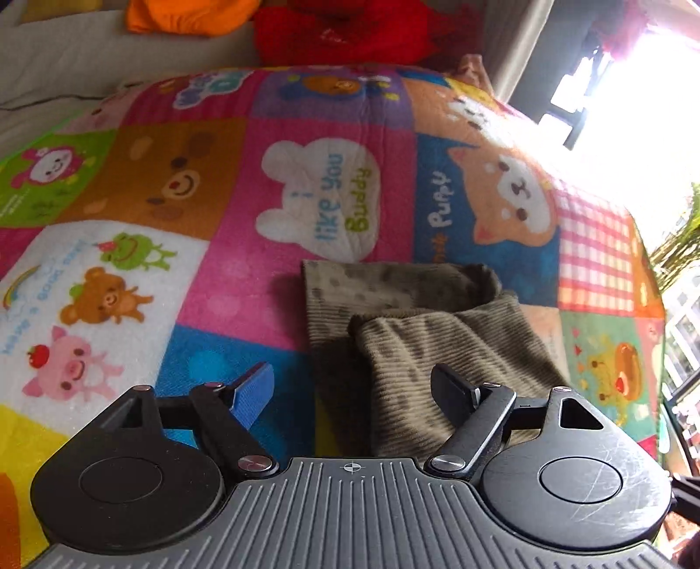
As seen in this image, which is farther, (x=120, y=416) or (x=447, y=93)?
(x=447, y=93)

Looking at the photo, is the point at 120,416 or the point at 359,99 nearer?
the point at 120,416

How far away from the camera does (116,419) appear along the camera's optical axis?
0.07 meters

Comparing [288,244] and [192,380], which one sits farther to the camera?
[288,244]

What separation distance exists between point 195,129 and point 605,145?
2.74m

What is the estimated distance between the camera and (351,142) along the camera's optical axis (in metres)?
0.34

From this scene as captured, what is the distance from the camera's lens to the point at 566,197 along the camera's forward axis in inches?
14.20

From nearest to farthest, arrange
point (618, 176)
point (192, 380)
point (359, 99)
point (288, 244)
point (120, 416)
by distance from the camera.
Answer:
point (120, 416) → point (192, 380) → point (288, 244) → point (359, 99) → point (618, 176)

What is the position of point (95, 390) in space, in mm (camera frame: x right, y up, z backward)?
(-144, -54, -140)

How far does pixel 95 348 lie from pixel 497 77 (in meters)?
0.84

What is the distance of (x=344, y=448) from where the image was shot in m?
0.18

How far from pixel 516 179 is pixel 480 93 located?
0.28 metres

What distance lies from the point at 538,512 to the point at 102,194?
412 mm

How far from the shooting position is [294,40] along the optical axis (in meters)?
0.56

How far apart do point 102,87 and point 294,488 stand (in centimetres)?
96.6

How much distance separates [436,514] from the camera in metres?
0.05

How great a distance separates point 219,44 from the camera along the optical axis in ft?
1.90

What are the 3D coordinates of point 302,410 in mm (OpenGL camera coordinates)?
(-28, -70, -191)

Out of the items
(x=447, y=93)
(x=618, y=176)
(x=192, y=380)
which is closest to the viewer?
(x=192, y=380)

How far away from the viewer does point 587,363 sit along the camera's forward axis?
32.2cm

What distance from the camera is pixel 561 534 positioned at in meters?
0.04

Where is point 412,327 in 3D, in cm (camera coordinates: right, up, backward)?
(4.5, -2.3, -23.1)

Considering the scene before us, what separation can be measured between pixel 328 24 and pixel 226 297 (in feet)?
2.30
